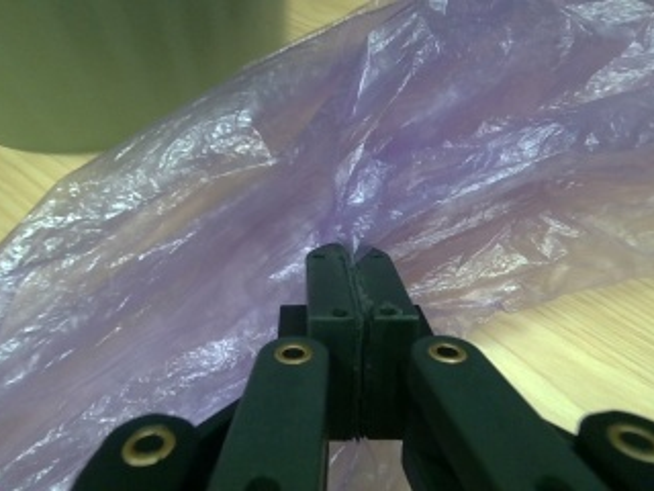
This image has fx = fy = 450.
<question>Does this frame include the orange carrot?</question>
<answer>nope</answer>
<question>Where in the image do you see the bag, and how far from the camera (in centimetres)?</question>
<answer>283,205, 13.8 cm</answer>
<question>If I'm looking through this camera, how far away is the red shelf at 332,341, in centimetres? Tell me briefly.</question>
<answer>I can't see the red shelf here.</answer>
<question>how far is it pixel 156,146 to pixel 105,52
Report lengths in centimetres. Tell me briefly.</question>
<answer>The direct distance between pixel 156,146 and pixel 105,52 works out to 3.3 cm.</answer>
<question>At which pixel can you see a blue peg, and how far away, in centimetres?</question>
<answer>I can't answer that: there isn't a blue peg in the photo.</answer>
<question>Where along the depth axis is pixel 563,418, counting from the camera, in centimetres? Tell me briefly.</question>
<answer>Pixel 563,418 has a depth from the camera of 11.8 cm.</answer>
